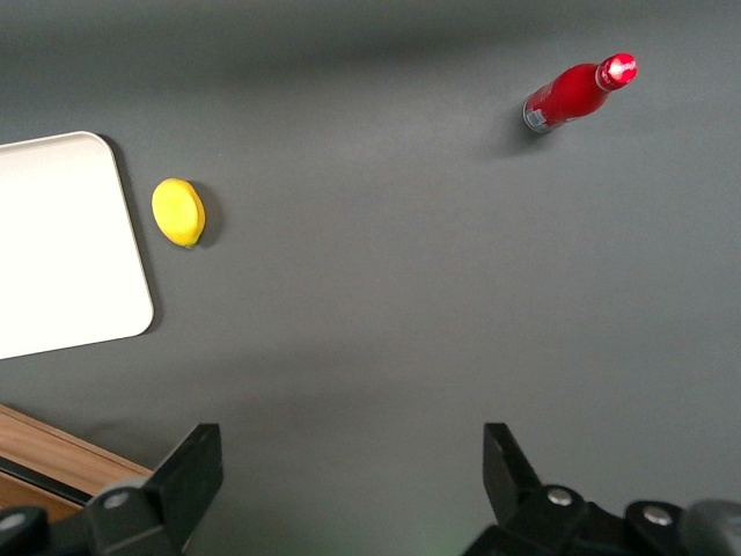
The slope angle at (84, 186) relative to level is 1°.
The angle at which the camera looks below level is 81°.
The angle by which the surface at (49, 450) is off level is 79°.
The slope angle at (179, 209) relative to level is 3°.
